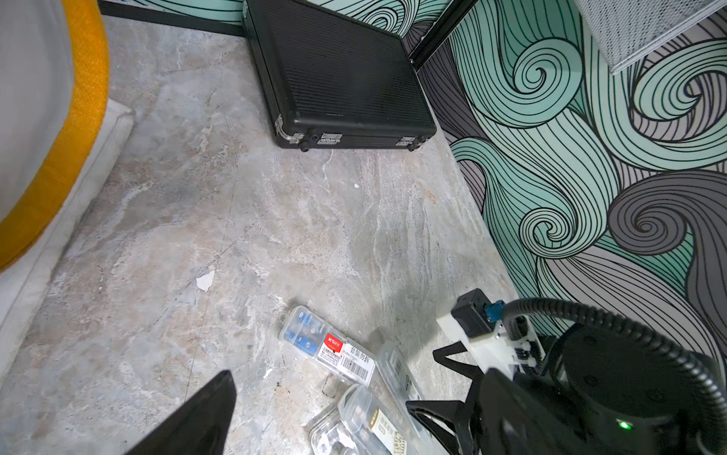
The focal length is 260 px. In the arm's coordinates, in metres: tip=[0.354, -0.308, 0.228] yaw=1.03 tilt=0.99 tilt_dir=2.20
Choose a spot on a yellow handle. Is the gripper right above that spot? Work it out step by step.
Yellow handle: at (78, 118)
Where the gripper would land: (251, 360)
Gap right in the image ≈ -0.149 m
Gap up in the image ≈ 0.141 m
Image right, in the arm's axes = (cos(yaw), sin(yaw)) = (cos(1.03), sin(1.03)) = (0.515, 0.857)
Image up, in the arm's axes = (-sin(yaw), cos(yaw)) = (-0.857, 0.515)
Move = gap right × image right + gap up × image up = -0.149 × (0.515, 0.857) + 0.141 × (-0.857, 0.515) = (-0.198, -0.055) m
Target = tip + move = (0.354, -0.308) + (-0.198, -0.055) = (0.156, -0.363) m
Distance to move = √((-0.198)² + (-0.055)²) = 0.205 m
Lined up (within 0.02 m)? 0.205 ≥ 0.02, so no
